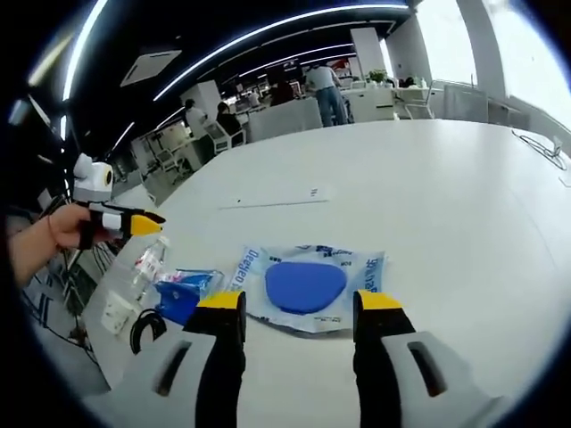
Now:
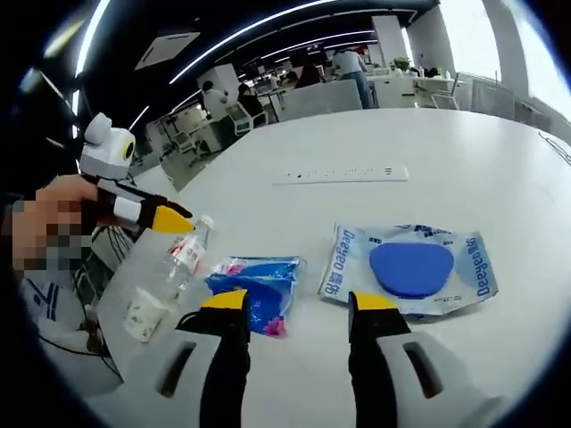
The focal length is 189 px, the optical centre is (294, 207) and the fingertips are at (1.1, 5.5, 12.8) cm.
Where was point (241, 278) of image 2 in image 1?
[178, 285]
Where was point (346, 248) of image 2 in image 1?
[248, 265]
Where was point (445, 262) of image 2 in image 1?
[336, 283]
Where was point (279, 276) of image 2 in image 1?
[203, 285]
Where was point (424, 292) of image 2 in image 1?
[306, 309]
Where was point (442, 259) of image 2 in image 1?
[333, 279]
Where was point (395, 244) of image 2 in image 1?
[292, 263]
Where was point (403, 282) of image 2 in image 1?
[289, 298]
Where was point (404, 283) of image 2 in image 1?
[290, 300]
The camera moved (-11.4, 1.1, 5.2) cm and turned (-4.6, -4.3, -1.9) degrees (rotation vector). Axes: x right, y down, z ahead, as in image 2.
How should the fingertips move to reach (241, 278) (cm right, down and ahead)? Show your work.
Match in image 1: (178, 285)
Lens distortion: too large to triangulate
Estimated depth ≈ 21.4 cm
Right of the camera ≈ -6.6 cm
Down from the camera ≈ 8.7 cm
Offset = (right, down, depth) − fingertips = (-6.6, 8.7, 21.4) − (1.1, 5.5, 12.8) = (-7.7, 3.2, 8.6) cm
Would closing now pinch that exact spot? no
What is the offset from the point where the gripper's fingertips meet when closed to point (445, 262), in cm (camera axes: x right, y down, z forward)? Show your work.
Match in image 1: (336, 283)
Lens distortion: too large to triangulate
Estimated depth ≈ 16.2 cm
Right of the camera ≈ 17.7 cm
Down from the camera ≈ 6.5 cm
Offset = (right, down, depth) − fingertips = (17.7, 6.5, 16.2) − (1.1, 5.5, 12.8) = (16.6, 1.0, 3.4) cm
Would closing now pinch that exact spot? no
